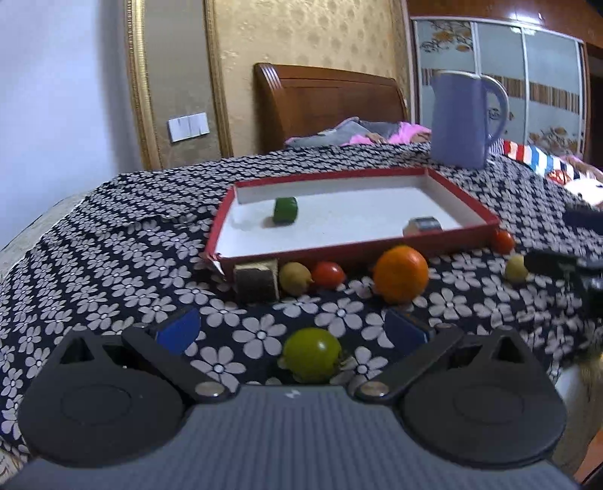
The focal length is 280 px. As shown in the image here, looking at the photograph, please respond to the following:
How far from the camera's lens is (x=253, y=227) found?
353mm

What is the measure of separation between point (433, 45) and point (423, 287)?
3.873 metres

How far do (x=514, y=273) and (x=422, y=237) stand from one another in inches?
3.97

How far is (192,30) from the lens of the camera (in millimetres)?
842

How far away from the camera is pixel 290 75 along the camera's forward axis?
1.288 m

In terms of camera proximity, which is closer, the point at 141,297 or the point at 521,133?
the point at 141,297

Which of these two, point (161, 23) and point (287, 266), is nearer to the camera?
point (287, 266)

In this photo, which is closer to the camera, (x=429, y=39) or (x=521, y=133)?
(x=521, y=133)

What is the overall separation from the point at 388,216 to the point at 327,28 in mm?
1794

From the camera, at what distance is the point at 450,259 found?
261 mm

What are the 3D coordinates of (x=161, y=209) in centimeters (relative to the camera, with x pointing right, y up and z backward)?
(-22.8, 5.4, -45.1)

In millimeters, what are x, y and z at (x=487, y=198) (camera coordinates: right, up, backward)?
(324, 70, -383)

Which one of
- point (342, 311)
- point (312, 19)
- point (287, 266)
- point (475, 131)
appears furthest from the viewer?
point (312, 19)

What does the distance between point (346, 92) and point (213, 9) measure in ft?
3.438

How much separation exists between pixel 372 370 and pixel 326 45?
192.9 centimetres

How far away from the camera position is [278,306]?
22.0 centimetres

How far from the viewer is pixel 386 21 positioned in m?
2.037

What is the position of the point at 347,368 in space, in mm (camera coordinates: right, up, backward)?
(34, -79, -160)

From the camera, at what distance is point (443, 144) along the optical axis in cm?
56.6

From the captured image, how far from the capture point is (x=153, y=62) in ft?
2.575

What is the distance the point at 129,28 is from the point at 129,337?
1.087 meters

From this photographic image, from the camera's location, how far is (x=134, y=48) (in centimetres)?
69.3

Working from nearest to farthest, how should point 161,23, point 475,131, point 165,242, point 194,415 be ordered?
point 194,415 < point 165,242 < point 475,131 < point 161,23
